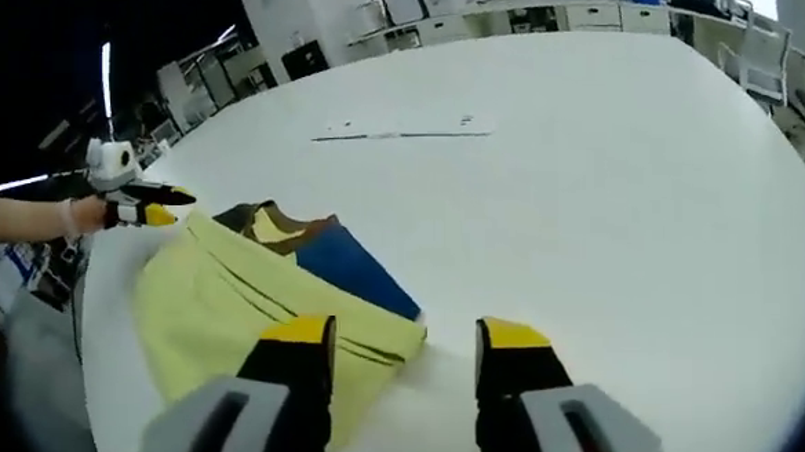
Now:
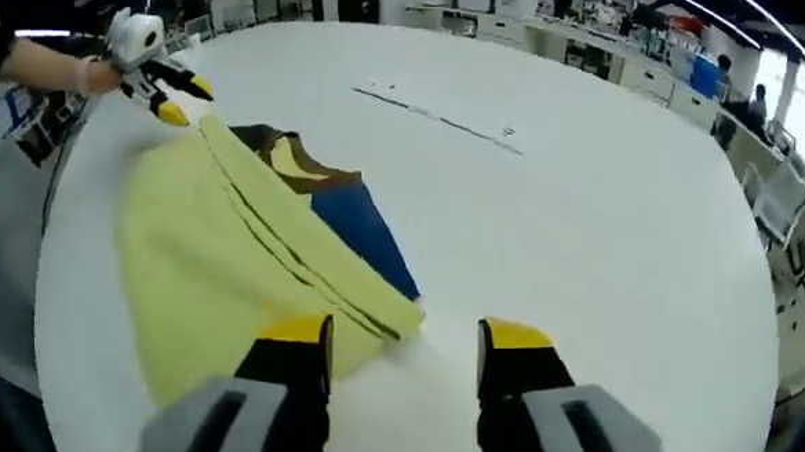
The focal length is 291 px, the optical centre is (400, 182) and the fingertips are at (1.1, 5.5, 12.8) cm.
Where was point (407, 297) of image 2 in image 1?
[407, 318]
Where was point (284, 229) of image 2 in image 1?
[279, 292]
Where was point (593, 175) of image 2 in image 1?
[568, 125]
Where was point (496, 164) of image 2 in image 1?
[466, 154]
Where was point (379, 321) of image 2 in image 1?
[382, 350]
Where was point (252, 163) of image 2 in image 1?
[239, 243]
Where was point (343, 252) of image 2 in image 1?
[335, 295]
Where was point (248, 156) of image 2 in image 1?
[234, 238]
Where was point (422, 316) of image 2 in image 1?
[424, 331]
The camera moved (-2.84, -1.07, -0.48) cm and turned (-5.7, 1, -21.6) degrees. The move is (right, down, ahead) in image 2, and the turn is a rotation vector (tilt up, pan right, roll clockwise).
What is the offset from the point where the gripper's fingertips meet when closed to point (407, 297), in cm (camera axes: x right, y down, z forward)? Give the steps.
Match in image 1: (407, 318)
Lens distortion: small
With the camera's turn undone = (407, 318) rotated by (5.7, -1, 21.6) degrees = (358, 277)
Shift in x = 358 − 407 = -49 px
Pixels from centre = 358 − 400 = -42 px
Depth = (focal length × move right − pixels from centre × move ahead) ÷ shift = (291 × (-2.84) − (-42) × (-0.48)) ÷ (-49) = (-826.44 − 20.16) ÷ (-49) = -846.6 ÷ (-49) = 17.3 cm
Right of the camera ≈ 0.5 cm
Down from the camera ≈ 7.2 cm
Offset = (right, down, depth) − fingertips = (0.5, 7.2, 17.3) − (1.1, 5.5, 12.8) = (-0.6, 1.7, 4.5) cm
Would closing now pinch that exact spot? no
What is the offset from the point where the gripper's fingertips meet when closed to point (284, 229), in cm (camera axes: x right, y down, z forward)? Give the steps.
Match in image 1: (279, 292)
Lens distortion: too large to triangulate
Estimated depth ≈ 19.7 cm
Right of the camera ≈ -8.4 cm
Down from the camera ≈ 3.4 cm
Offset = (right, down, depth) − fingertips = (-8.4, 3.4, 19.7) − (1.1, 5.5, 12.8) = (-9.5, -2.1, 6.9) cm
Would closing now pinch that exact spot? no
